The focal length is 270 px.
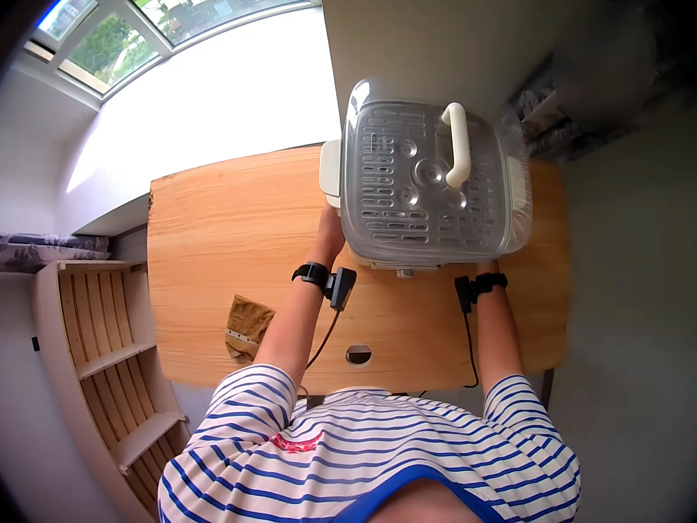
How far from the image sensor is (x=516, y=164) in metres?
0.310

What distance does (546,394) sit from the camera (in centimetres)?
120.0

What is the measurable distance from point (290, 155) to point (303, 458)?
60.8 cm

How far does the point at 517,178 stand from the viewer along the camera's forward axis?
1.016ft

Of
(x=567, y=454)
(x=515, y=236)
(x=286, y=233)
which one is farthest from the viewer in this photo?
(x=286, y=233)

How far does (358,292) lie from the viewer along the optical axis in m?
0.579

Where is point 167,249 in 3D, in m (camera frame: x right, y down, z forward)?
(-0.488, -0.040, 0.604)

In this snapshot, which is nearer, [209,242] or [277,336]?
[277,336]

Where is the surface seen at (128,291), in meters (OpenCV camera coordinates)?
(-1.492, 0.165, 1.350)

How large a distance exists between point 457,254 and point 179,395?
6.183ft

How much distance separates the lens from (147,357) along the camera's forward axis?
144.2 centimetres

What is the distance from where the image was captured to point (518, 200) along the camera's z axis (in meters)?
0.307

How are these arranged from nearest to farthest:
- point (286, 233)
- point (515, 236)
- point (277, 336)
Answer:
point (515, 236)
point (277, 336)
point (286, 233)

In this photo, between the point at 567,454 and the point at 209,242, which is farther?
the point at 209,242

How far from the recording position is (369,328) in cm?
59.1

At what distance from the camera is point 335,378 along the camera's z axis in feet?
2.036

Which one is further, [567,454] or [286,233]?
[286,233]

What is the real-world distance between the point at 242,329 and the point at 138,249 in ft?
4.137

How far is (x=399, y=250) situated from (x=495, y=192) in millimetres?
162

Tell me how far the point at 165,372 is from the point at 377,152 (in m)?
0.789

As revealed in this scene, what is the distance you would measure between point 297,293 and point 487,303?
32.3 cm

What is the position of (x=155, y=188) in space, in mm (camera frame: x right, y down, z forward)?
(-565, -224, 613)

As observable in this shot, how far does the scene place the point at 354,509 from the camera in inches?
4.69
